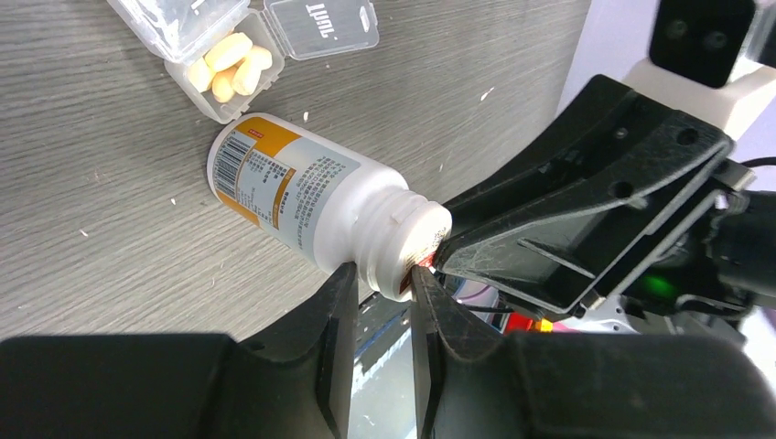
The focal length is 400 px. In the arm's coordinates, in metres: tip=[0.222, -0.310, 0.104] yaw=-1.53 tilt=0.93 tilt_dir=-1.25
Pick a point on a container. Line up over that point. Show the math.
Container: at (303, 29)
Where the gripper would land: (231, 186)
Offset right in the picture ≈ 0.027 m
Offset up in the picture ≈ 0.072 m
Picture right, in the arm's axes = (cos(yaw), sin(yaw)) = (cos(-1.53), sin(-1.53)) = (0.041, -0.999)
Picture up, in the arm's axes = (-sin(yaw), cos(yaw)) = (0.999, 0.041)
Move = offset right · picture right + offset up · picture up = 0.027 · (0.041, -0.999) + 0.072 · (0.999, 0.041) = (0.073, -0.024) m
Goal = tip + move = (0.222, -0.310) + (0.073, -0.024) = (0.295, -0.334) m
Distance to move = √(0.073² + (-0.024)²) = 0.077 m
Already lined up (within 0.02 m)? 0.077 ≥ 0.02, so no
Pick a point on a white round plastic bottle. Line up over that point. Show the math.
White round plastic bottle: at (321, 197)
Where the gripper would land: (231, 186)
Offset right in the picture ≈ -0.004 m
Offset up in the picture ≈ 0.025 m (measured in the arm's xy plane; from this camera angle, the point appears below the landing spot)
Picture right, in the arm's axes = (cos(yaw), sin(yaw)) = (cos(-1.53), sin(-1.53)) = (0.041, -0.999)
Picture up, in the arm's axes = (-sin(yaw), cos(yaw)) = (0.999, 0.041)
Move = offset right · picture right + offset up · picture up = -0.004 · (0.041, -0.999) + 0.025 · (0.999, 0.041) = (0.025, 0.005) m
Goal = tip + move = (0.222, -0.310) + (0.025, 0.005) = (0.247, -0.305) m
Distance to move = √(0.025² + 0.005²) = 0.025 m
Already lined up (within 0.02 m)? 0.025 ≥ 0.02, so no
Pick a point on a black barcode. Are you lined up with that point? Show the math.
Black barcode: at (235, 150)
Where the gripper would land: (231, 186)
Offset right in the picture ≈ -0.004 m
Offset up in the picture ≈ 0.028 m
Picture right, in the arm's axes = (cos(yaw), sin(yaw)) = (cos(-1.53), sin(-1.53)) = (0.041, -0.999)
Picture up, in the arm's axes = (-sin(yaw), cos(yaw)) = (0.999, 0.041)
Move = offset right · picture right + offset up · picture up = -0.004 · (0.041, -0.999) + 0.028 · (0.999, 0.041) = (0.028, 0.005) m
Goal = tip + move = (0.222, -0.310) + (0.028, 0.005) = (0.250, -0.305) m
Distance to move = √(0.028² + 0.005²) = 0.028 m
Lined up (within 0.02 m)? 0.028 ≥ 0.02, so no
